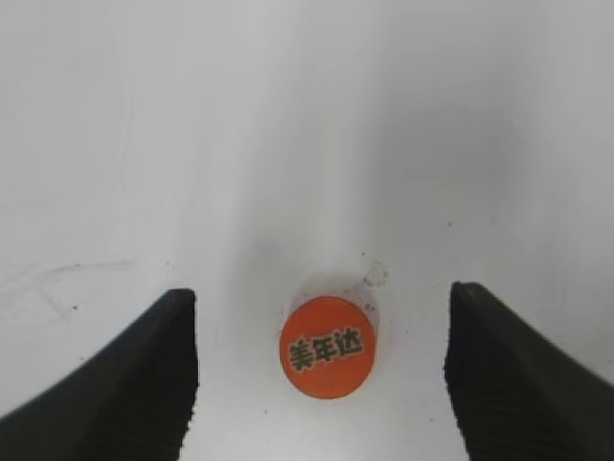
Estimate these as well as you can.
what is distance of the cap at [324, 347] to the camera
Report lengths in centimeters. 15.4
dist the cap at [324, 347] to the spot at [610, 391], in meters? 0.085
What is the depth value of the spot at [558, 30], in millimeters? 160
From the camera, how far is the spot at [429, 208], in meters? 0.164
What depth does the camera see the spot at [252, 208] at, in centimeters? 17.1
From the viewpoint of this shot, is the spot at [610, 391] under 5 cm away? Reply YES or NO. NO
